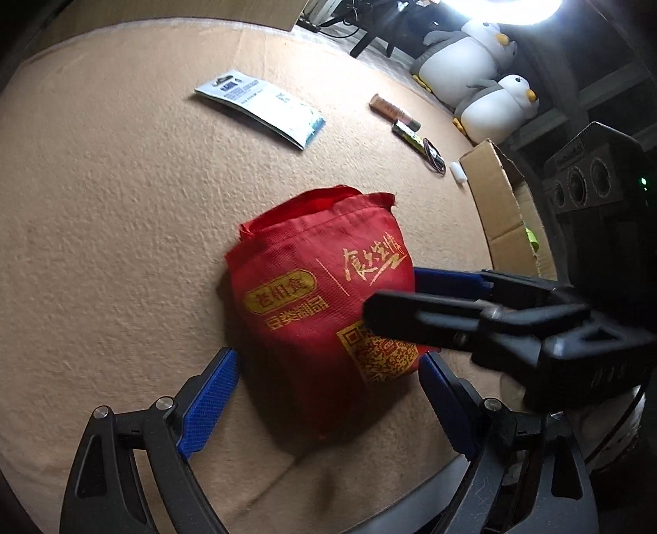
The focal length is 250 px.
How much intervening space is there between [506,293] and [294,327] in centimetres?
13.0

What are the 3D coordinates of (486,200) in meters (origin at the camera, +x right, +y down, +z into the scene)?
(0.219, -0.111, 0.293)

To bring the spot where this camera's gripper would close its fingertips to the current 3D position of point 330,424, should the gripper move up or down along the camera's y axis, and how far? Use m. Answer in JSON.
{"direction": "down", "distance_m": 0.037}

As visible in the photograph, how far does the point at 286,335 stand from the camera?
103 millimetres

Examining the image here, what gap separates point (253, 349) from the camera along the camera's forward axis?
12.3cm

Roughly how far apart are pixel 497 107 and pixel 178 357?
59.1 cm

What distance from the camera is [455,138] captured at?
372mm

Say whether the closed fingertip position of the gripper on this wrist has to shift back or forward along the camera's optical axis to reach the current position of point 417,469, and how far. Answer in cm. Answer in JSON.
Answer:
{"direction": "forward", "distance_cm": 1.9}

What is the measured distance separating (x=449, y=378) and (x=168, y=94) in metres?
0.261

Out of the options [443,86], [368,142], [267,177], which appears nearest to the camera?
[267,177]

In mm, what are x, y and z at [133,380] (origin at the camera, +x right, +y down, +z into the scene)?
(-95, 49, 87)

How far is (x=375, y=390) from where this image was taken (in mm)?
152

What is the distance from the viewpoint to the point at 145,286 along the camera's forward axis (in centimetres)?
10.3

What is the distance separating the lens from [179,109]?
133mm

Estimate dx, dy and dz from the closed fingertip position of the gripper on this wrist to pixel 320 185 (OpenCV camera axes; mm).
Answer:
(-7, -103, 44)

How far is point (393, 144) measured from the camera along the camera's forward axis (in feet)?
0.801

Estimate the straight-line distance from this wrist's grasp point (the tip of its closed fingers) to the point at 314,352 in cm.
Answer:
3.0

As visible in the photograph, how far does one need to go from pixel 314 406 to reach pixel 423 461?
0.420 feet

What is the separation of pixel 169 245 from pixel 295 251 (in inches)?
2.78

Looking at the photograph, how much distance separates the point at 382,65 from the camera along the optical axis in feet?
1.153

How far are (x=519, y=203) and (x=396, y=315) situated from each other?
0.469m

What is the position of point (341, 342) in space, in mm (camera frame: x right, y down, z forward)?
(4, 26, 103)

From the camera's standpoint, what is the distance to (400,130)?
250 millimetres

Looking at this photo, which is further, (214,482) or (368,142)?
(368,142)

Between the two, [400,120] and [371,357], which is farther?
[400,120]

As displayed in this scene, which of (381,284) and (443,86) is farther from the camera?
(443,86)

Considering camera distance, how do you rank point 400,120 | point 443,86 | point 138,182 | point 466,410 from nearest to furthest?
1. point 466,410
2. point 138,182
3. point 400,120
4. point 443,86
